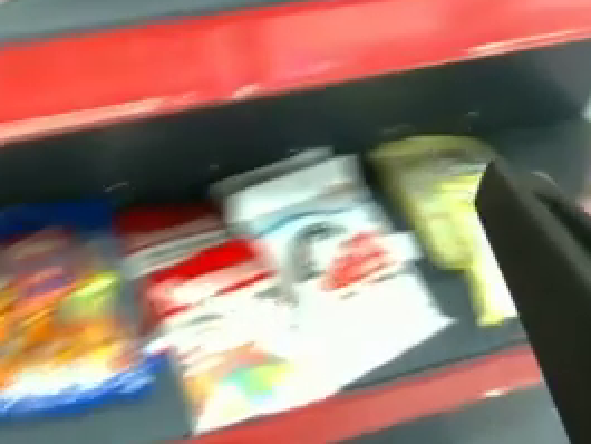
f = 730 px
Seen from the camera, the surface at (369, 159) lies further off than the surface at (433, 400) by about 17.6 centimetres.
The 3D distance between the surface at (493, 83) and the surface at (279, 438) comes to 51.4 centimetres.
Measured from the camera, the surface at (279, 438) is 66.9 centimetres away.
